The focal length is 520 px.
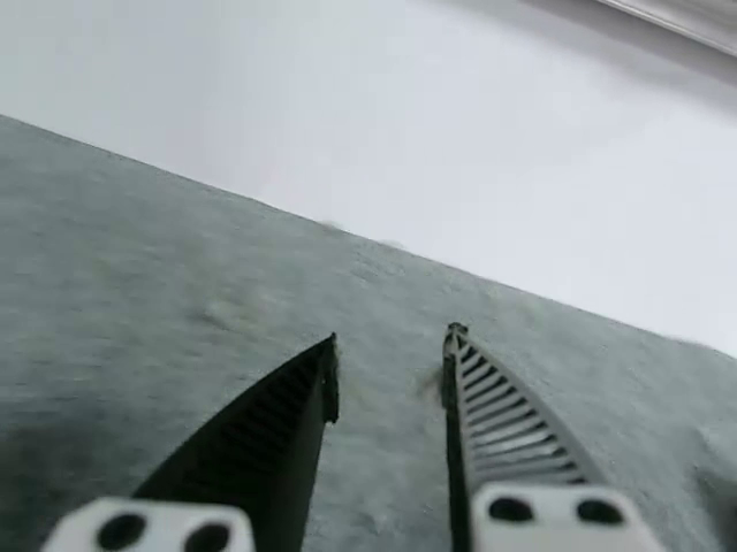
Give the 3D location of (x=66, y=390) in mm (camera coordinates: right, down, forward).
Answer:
(-137, 51, 237)

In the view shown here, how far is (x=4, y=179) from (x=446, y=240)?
340mm

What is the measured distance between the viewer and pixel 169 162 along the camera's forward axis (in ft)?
1.492

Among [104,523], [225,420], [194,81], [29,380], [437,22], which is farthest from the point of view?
[194,81]

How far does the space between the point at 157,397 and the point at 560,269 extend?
360 mm

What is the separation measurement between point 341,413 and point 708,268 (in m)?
0.374

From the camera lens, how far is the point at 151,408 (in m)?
0.242

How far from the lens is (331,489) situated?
23.7 centimetres

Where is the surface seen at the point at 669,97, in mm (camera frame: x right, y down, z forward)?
(225, -135, 388)

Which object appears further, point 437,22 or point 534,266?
point 534,266

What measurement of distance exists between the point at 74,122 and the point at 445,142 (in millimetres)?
316

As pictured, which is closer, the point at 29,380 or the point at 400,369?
the point at 29,380

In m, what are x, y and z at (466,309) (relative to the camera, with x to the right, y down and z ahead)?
(0.077, 0.025, 0.403)

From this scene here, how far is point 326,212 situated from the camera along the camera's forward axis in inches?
18.25

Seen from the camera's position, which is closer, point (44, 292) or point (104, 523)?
point (104, 523)

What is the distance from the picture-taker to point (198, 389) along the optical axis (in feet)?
0.854

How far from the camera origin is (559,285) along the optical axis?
1.576 feet

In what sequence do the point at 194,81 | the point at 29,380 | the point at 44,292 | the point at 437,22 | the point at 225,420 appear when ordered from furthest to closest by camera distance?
the point at 194,81 > the point at 437,22 > the point at 44,292 > the point at 29,380 > the point at 225,420

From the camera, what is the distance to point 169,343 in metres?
0.280

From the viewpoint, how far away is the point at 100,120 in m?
0.443

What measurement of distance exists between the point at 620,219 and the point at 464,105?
6.56 inches

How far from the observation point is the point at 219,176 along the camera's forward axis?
0.456 m
